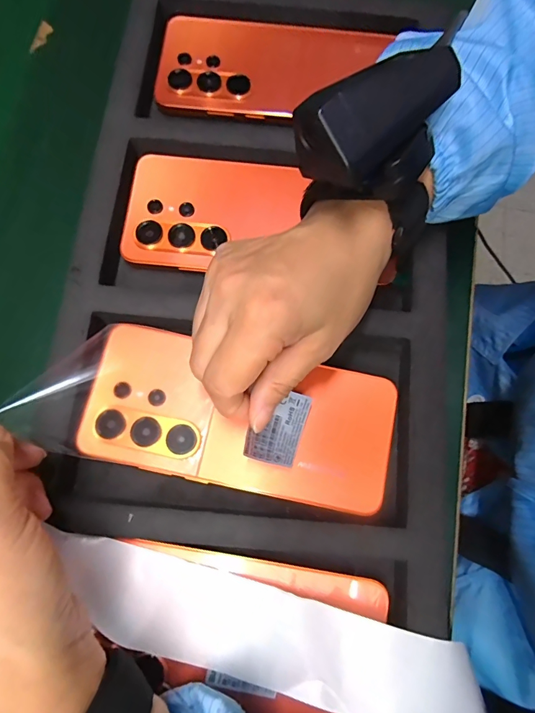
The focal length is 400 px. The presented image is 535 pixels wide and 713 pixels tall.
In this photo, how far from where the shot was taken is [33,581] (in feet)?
0.45

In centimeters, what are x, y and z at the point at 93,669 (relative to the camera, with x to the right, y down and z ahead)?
(-6.5, 11.8, 15.0)

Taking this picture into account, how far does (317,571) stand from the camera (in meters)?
0.20

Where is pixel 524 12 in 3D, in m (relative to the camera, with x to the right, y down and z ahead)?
(0.125, -0.166, 0.192)

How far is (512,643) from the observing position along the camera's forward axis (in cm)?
32.1

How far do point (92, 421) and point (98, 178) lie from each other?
0.15 metres

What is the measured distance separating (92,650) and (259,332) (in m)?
0.14

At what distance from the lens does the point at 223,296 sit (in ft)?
0.58

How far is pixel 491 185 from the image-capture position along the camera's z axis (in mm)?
204

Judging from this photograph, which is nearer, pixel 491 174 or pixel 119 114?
pixel 491 174

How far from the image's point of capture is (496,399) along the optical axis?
34.1 cm

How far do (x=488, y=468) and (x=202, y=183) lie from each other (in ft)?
1.05

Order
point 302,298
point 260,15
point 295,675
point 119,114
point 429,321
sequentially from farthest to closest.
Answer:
point 260,15, point 119,114, point 429,321, point 295,675, point 302,298

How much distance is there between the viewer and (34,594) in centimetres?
13.6

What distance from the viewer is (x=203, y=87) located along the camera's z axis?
0.915 ft

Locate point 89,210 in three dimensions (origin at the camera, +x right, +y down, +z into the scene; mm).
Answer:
(-108, -89, 251)

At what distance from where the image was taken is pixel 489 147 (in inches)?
7.27

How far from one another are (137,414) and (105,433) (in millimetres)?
19

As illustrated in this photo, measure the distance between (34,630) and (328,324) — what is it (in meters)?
0.16

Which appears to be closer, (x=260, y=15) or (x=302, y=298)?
(x=302, y=298)

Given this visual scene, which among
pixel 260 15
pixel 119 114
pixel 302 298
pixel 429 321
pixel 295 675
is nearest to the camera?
pixel 302 298

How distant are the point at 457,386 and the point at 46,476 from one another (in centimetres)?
27.2
